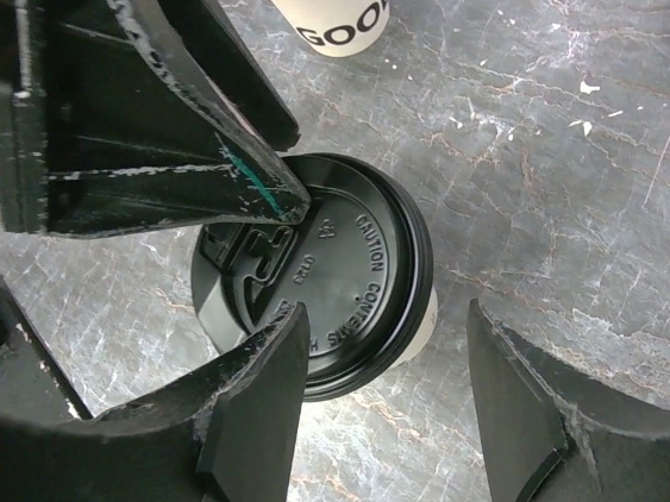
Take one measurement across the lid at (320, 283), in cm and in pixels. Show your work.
True size ≈ 6.4 cm
Opposite edges: (271, 224), (388, 364)
Apparent size = √((388 - 271)² + (364 - 224)²) = 182 px
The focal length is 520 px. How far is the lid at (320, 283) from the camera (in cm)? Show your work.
Distance from the camera = focal length · true size / apparent size = 520 · 6.4 / 182 = 18.3 cm
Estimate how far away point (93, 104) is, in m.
0.13
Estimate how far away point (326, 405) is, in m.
0.29
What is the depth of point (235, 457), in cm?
8.0
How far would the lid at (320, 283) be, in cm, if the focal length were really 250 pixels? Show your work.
Distance from the camera = focal length · true size / apparent size = 250 · 6.4 / 182 = 8.8 cm
